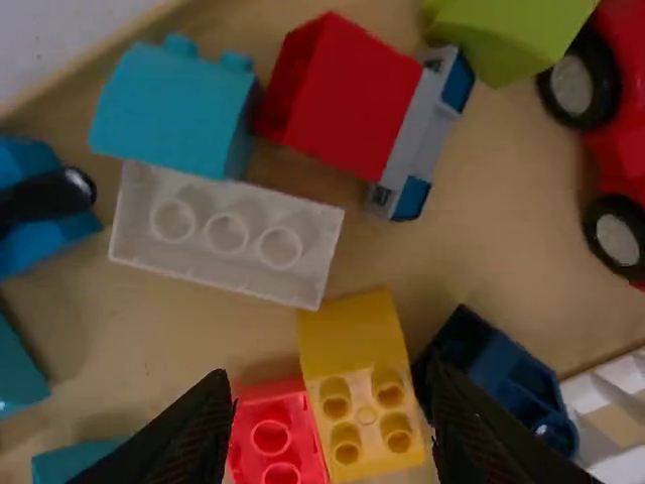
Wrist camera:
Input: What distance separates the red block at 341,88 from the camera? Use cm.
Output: 9.7 centimeters
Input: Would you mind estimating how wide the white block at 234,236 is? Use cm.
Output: 3.2 centimeters
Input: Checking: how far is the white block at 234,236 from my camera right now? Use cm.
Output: 11.7 centimeters
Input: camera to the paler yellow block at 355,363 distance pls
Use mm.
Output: 119 millimeters
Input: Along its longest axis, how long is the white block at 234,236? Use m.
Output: 0.064 meters
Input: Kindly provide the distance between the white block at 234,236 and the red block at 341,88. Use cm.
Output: 5.2 centimeters
